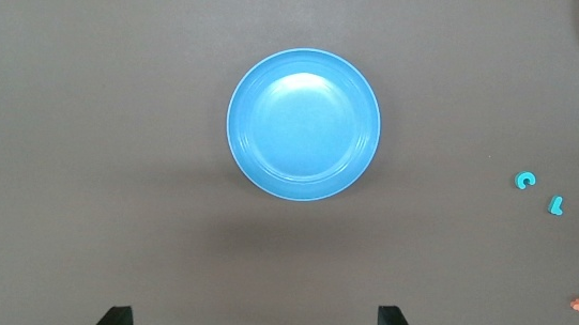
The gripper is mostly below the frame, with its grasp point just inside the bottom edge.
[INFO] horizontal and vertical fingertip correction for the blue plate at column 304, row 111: right: 0.038 metres and up: 0.090 metres
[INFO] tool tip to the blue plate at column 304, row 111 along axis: 0.395 metres
